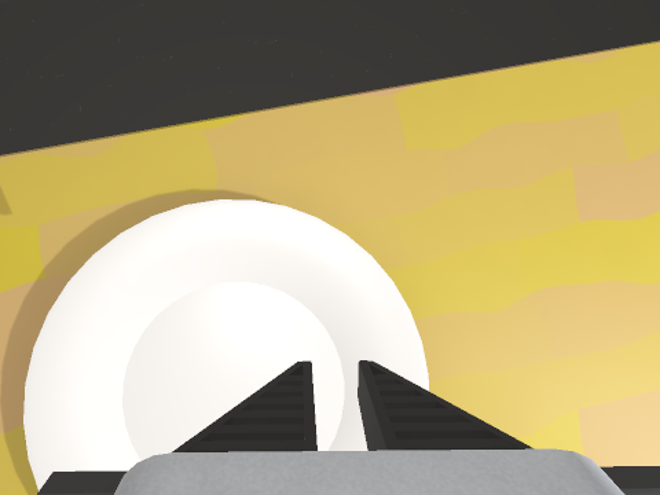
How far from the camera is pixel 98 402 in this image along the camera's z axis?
0.22 m

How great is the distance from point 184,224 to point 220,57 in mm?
871

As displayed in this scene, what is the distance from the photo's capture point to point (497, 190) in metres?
0.28

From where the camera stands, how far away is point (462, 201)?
0.907 feet

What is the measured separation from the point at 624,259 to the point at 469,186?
0.377ft

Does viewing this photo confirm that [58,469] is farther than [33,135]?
No

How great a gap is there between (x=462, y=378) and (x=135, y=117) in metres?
0.92

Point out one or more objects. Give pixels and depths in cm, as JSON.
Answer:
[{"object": "plate", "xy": [208, 334], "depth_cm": 24.0}]

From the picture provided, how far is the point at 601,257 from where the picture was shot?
28.9 centimetres

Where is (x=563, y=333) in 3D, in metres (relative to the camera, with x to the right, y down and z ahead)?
(0.148, 0.055, 0.280)

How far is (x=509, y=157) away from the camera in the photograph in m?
0.28

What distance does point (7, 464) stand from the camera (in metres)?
0.22

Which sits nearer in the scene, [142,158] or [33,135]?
[142,158]

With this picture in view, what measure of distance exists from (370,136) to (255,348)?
0.15 metres

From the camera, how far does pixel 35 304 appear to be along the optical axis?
0.23 metres

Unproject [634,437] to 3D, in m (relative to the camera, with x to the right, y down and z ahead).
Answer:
(0.193, 0.121, 0.282)

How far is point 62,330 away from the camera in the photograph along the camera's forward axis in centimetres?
21.8
